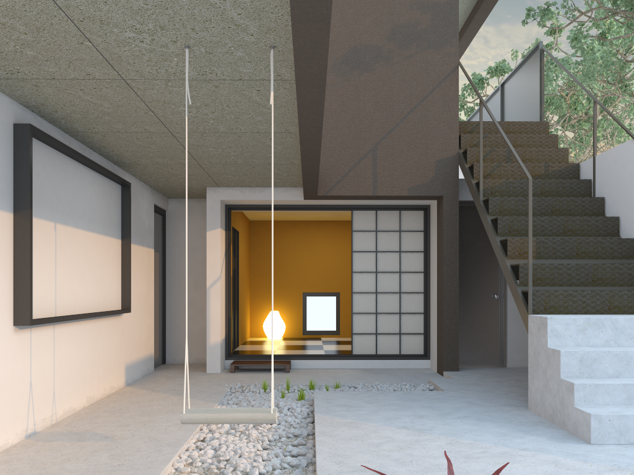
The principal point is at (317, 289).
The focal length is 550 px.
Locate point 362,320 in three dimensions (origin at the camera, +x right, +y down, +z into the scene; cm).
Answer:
(58, 39, 692)

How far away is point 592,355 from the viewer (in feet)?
12.0

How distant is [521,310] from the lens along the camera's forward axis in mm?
4325

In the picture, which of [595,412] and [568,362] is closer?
[595,412]

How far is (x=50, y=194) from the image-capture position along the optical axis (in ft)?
12.8

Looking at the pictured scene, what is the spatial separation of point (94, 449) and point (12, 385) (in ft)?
2.23

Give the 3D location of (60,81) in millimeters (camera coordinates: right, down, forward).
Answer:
(-1478, -1197, 3155)

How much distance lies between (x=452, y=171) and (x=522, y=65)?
7.61 ft

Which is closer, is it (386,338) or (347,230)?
(386,338)

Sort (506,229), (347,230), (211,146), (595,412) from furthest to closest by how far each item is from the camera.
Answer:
(347,230)
(506,229)
(211,146)
(595,412)

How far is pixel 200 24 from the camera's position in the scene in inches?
97.2

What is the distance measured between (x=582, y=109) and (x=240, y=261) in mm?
7754

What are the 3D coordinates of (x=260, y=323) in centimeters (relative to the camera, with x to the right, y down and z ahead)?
(-98, 60, 960)

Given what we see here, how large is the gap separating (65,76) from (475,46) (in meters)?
17.7

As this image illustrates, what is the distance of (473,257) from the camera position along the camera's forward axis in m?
6.57

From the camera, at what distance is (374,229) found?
6.92 meters

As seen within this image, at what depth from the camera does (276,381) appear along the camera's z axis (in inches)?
229

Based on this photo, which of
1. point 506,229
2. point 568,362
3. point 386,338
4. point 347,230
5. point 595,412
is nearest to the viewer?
point 595,412

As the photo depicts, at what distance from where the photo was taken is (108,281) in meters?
5.02

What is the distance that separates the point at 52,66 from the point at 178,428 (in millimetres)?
2411

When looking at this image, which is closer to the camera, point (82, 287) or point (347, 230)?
point (82, 287)

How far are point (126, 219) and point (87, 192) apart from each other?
82 centimetres

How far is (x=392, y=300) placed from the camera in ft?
22.7
